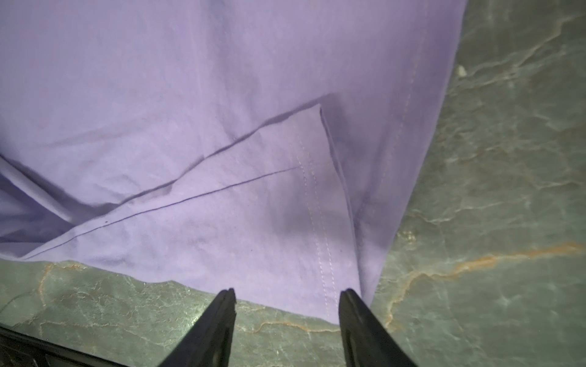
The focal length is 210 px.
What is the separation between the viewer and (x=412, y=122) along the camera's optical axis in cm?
10.5

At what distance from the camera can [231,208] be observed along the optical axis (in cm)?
13.6

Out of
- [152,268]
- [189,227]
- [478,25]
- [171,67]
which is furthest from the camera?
[152,268]

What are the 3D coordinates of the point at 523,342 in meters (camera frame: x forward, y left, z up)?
(0.117, -0.135, -0.085)

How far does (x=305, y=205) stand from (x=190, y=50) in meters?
0.111

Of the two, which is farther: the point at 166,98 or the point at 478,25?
the point at 166,98

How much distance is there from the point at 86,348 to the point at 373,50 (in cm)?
41.8

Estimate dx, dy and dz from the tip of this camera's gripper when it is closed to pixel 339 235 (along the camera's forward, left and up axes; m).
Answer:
(0.032, -0.032, 0.021)

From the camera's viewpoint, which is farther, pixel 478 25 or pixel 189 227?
pixel 189 227

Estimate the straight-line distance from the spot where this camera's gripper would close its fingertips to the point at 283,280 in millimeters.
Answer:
53

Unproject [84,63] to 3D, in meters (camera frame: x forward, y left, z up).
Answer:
(0.145, 0.144, 0.079)

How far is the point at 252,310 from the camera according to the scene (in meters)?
0.165

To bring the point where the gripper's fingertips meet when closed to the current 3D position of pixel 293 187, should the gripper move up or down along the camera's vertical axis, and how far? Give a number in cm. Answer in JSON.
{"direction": "up", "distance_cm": 4.8}

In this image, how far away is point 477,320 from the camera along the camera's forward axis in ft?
0.396

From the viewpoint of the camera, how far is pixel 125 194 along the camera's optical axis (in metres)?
0.161

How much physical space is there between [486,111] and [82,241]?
0.280m

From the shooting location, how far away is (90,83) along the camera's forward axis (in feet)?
0.484

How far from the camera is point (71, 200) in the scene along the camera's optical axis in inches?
7.23

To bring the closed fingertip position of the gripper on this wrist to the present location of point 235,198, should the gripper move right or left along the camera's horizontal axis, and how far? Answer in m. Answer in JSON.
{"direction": "left", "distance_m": 0.034}

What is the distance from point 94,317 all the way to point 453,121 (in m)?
0.372

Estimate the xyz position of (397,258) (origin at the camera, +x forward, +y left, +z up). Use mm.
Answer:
(125, -67, -43)

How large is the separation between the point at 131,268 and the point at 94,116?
11.6cm

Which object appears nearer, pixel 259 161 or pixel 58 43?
pixel 259 161

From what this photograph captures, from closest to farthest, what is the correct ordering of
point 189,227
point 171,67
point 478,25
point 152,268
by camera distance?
point 478,25 → point 171,67 → point 189,227 → point 152,268

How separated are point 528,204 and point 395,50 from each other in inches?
3.81

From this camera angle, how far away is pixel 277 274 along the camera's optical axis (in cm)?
14.6

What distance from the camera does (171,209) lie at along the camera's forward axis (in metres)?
0.148
